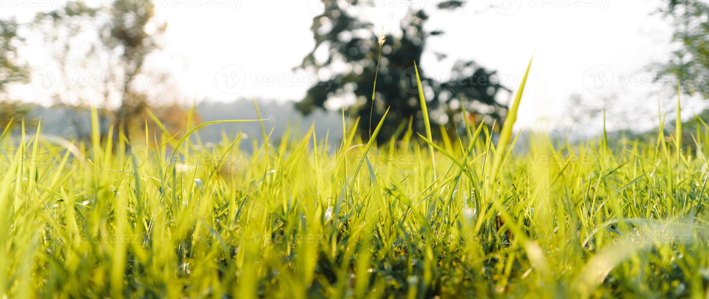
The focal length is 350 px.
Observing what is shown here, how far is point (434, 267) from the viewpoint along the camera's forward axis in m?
0.65

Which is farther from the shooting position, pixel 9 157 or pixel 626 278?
pixel 9 157

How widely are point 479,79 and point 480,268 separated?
11919 mm

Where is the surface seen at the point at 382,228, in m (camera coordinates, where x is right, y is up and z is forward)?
(0.07, -0.21, 0.91)

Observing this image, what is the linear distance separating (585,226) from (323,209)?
62 centimetres

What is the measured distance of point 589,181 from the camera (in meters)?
1.00

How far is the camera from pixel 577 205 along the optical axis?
1017mm

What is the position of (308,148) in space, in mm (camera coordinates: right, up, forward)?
(-242, 4, 1861)

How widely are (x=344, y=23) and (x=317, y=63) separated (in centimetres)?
180

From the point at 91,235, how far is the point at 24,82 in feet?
37.8

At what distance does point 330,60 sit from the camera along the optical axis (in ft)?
42.5

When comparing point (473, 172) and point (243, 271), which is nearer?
point (243, 271)

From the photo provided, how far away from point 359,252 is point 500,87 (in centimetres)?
1345

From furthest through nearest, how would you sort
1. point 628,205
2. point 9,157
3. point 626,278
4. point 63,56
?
1. point 63,56
2. point 9,157
3. point 628,205
4. point 626,278

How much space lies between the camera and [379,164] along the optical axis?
1338mm

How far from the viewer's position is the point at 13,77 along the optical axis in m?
8.67

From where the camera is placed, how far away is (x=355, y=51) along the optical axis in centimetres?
1225

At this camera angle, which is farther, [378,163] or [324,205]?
[378,163]

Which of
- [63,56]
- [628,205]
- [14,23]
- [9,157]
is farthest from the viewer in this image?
[63,56]

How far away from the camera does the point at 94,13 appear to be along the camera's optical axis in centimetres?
1788

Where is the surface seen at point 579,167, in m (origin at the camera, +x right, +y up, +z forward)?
(0.79, -0.06, 1.24)

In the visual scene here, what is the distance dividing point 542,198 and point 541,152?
45 cm

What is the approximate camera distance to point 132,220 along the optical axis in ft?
3.33
